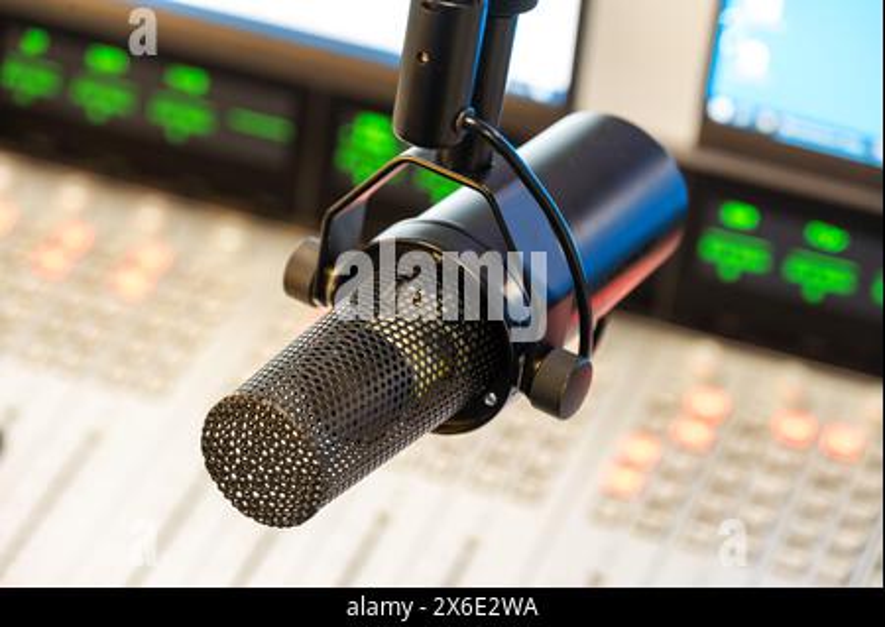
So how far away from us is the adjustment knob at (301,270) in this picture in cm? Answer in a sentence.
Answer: The adjustment knob at (301,270) sits 83.1 centimeters from the camera.
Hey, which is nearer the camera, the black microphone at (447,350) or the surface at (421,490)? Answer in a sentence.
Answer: When the black microphone at (447,350) and the surface at (421,490) are compared by distance to the camera, the closer is the black microphone at (447,350).
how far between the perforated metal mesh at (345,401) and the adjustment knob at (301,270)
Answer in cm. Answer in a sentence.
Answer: Taking depth into account, the perforated metal mesh at (345,401) and the adjustment knob at (301,270) are 7.9 centimeters apart.
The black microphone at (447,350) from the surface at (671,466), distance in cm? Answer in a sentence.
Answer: The Euclidean distance from the black microphone at (447,350) to the surface at (671,466) measures 45.0 centimeters.
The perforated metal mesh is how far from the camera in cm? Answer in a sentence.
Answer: The perforated metal mesh appears at a camera distance of 76.3 centimeters.
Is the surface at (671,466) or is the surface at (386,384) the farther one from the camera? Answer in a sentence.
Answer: Checking the surface at (671,466) against the surface at (386,384), the farther from the camera turns out to be the surface at (671,466).
